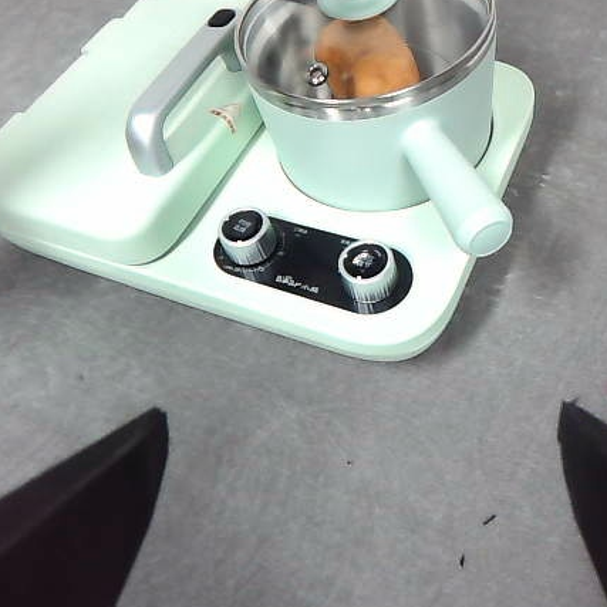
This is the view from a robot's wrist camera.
From this photo, how wide is the stubby rounded side handle @ [475, 215]? No need to be exact. ~1 inch
Which has more distance from the camera: the stubby rounded side handle @ [475, 215] or the curved chrome handle @ [211, 41]? The curved chrome handle
Say how far the stubby rounded side handle @ [475, 215] is from the curved chrome handle @ [211, 41]. No need to be exact. ~9 inches
Give the depth of the lid @ [438, 2] relative to the camera. No need to be exact. ~16 inches
